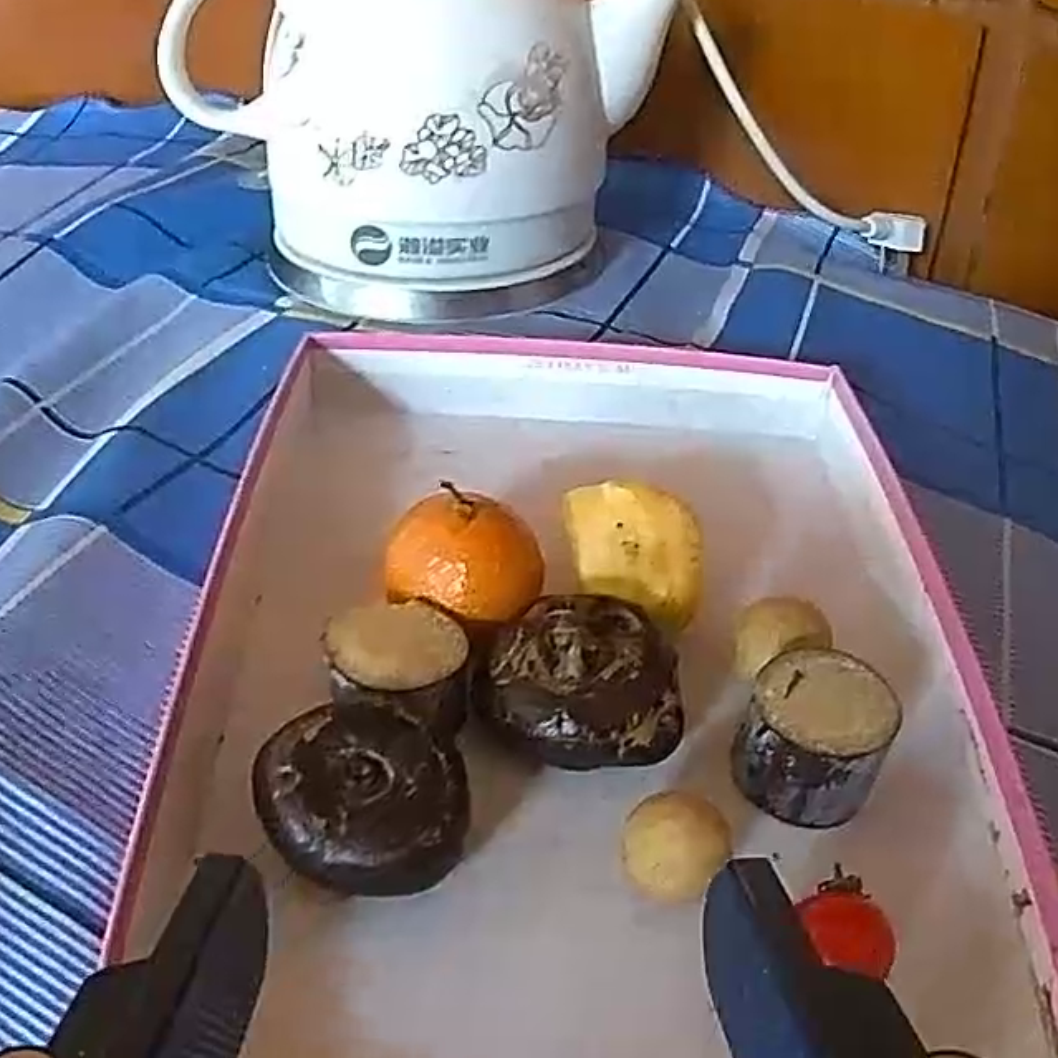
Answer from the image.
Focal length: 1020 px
If a horizontal line swept up the image from its bottom edge, which would it touch first, the yellow fruit at (631, 535) or the small red tomato at (841, 923)?
=> the small red tomato
Which way must the camera pan, right or left, for the small red tomato at (841, 923) to arrive at the middle of the frame?
=> right
To line the small red tomato at (841, 923) up vertically with the yellow fruit at (631, 535) in the picture, must the small red tomato at (841, 923) slide to the left?
=> yes
Scanning upward from the bottom edge of the image, which of the dark wrinkled fruit at (575, 678) or the small red tomato at (841, 923) do you hit last?
=> the dark wrinkled fruit
